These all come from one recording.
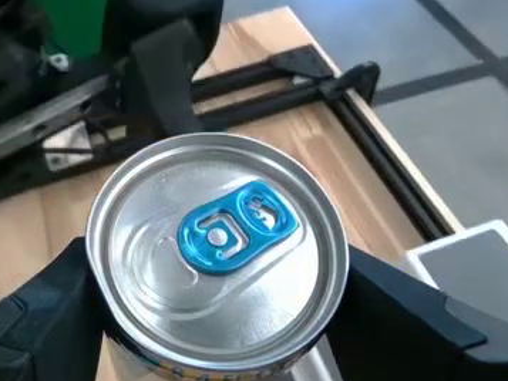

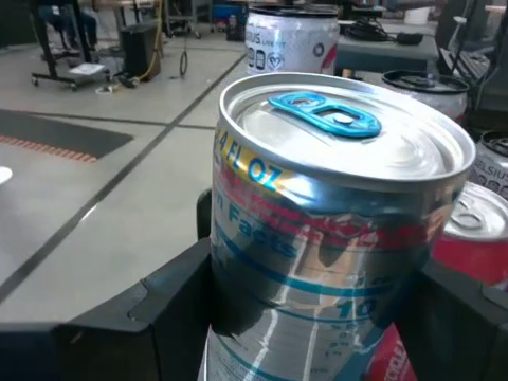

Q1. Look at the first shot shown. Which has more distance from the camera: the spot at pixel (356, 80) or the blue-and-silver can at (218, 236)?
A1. the spot at pixel (356, 80)

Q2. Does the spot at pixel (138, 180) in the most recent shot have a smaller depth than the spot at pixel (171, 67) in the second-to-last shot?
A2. no

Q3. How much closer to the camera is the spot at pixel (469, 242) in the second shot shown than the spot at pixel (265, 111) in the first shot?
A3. 414 millimetres

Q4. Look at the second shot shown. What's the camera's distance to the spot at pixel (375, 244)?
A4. approximately 58 millimetres

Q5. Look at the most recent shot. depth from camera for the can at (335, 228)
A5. approximately 56 millimetres

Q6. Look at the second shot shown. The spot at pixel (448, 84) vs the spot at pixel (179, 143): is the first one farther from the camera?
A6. no

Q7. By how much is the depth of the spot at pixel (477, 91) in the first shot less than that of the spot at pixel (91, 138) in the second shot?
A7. 970 millimetres

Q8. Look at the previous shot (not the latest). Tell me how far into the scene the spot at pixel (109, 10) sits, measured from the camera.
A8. approximately 167 millimetres

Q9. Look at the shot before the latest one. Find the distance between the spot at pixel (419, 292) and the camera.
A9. approximately 83 millimetres

